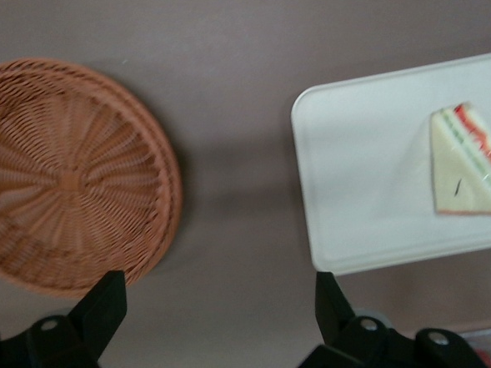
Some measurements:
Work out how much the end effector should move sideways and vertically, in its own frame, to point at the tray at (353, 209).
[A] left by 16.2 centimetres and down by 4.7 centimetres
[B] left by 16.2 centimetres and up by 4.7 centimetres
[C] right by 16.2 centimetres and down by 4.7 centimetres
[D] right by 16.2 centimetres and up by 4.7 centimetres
C

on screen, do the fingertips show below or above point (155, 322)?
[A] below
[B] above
B

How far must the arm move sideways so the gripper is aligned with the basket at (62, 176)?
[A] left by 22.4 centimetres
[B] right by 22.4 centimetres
A

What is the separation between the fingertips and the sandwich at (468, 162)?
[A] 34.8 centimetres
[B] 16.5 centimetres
A

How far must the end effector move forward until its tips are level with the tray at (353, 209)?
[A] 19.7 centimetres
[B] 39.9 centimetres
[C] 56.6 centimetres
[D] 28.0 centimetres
D

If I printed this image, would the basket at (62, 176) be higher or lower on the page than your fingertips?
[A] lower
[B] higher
B

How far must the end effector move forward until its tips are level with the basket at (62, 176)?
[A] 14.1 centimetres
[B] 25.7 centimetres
B

